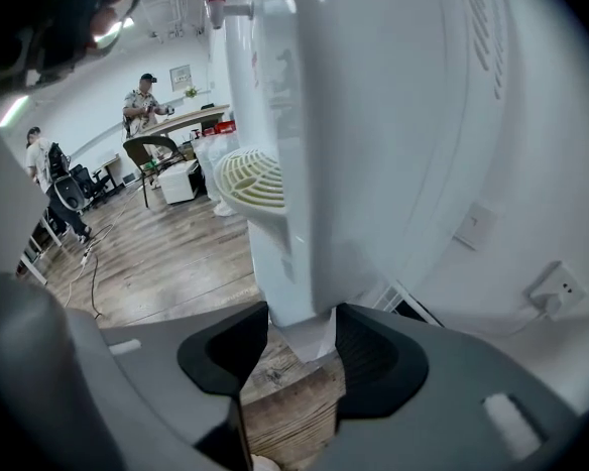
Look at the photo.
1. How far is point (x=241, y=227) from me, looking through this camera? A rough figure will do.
78 centimetres
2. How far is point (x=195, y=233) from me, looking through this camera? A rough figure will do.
77 centimetres
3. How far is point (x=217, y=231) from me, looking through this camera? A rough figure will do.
77 centimetres
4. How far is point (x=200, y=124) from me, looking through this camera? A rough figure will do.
257 centimetres
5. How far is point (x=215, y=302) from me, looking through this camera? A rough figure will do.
47 centimetres
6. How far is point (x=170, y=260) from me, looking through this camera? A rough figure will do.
63 centimetres
